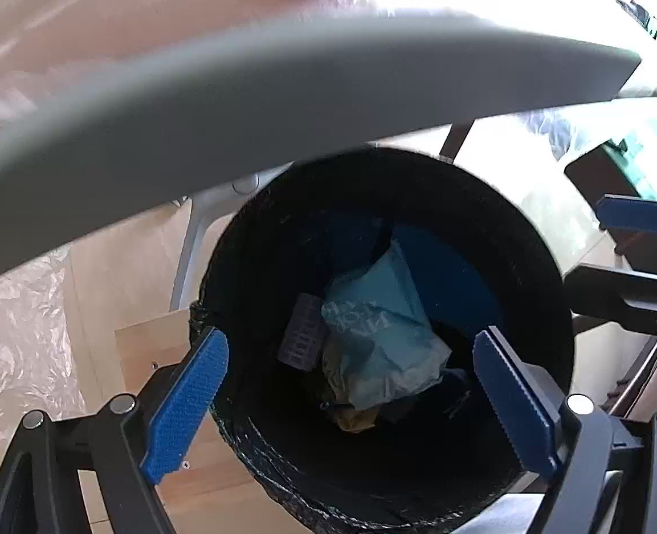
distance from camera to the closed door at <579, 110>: No closed door in view
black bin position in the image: <386, 345>
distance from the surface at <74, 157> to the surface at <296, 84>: 4.6 cm
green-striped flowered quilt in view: No
